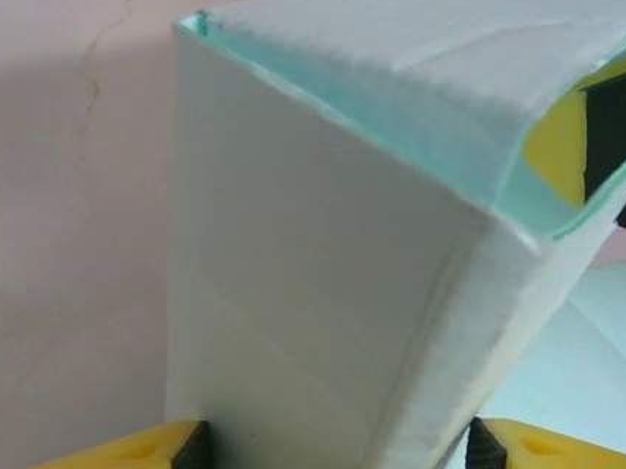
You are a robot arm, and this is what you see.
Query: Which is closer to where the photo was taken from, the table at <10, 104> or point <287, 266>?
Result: point <287, 266>
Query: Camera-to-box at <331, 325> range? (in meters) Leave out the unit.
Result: 0.067
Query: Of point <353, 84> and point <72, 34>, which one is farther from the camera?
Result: point <72, 34>
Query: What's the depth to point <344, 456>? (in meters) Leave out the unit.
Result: 0.074
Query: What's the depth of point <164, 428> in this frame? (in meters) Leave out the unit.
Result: 0.088
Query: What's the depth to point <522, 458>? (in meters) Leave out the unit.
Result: 0.074
